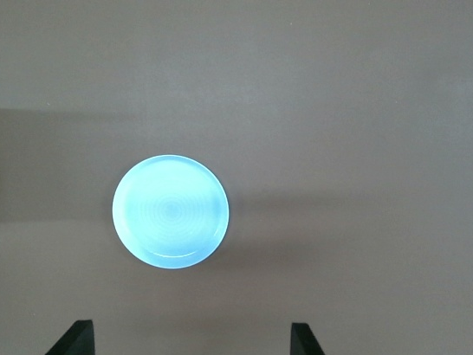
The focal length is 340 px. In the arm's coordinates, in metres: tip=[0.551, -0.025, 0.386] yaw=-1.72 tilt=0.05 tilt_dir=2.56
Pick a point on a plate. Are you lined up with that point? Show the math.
Plate: at (171, 210)
Where the gripper would land: (214, 207)
Error right in the picture ≈ -0.070 m
Error up in the picture ≈ -0.005 m
Picture right, in the arm's axes = (cos(yaw), sin(yaw)) = (cos(-1.72), sin(-1.72)) = (-0.149, -0.989)
Picture up, in the arm's axes = (-sin(yaw), cos(yaw)) = (0.989, -0.149)
Move = error right · picture right + error up · picture up = -0.070 · (-0.149, -0.989) + (-0.005) · (0.989, -0.149) = (0.005, 0.070) m
Target = tip + move = (0.551, -0.025) + (0.005, 0.070) = (0.556, 0.045) m
Length of the move = √(0.005² + 0.070²) = 0.070 m
Lined up (within 0.02 m)? 0.070 ≥ 0.02, so no
